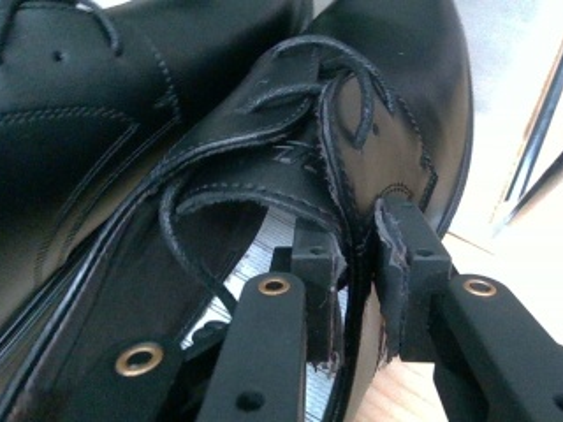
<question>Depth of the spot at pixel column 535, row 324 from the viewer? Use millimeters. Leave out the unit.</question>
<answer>59</answer>
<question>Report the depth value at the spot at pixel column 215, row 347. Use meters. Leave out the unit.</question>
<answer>0.068</answer>
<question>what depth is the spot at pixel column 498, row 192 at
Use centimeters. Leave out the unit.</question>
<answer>19.8</answer>
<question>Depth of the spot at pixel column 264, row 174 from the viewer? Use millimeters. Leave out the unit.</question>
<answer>90</answer>
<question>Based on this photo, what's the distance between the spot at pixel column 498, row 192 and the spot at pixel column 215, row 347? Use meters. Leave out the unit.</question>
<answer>0.187</answer>
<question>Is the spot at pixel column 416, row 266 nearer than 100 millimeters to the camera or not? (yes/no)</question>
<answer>Yes.</answer>
